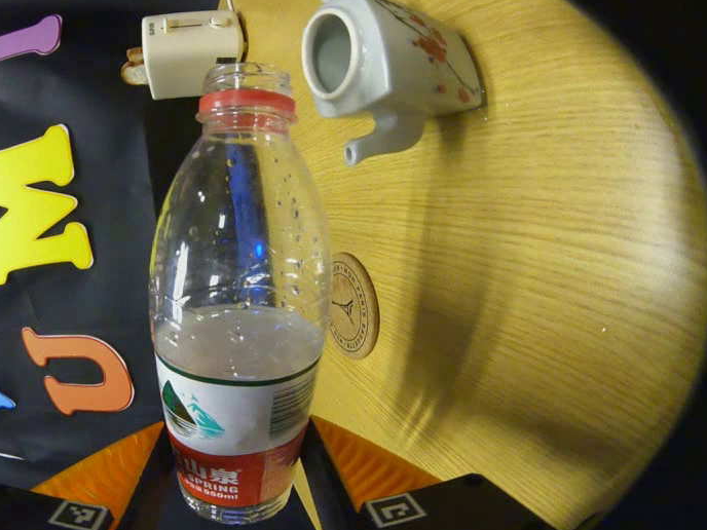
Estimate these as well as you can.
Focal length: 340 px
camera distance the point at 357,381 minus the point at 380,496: 25cm.
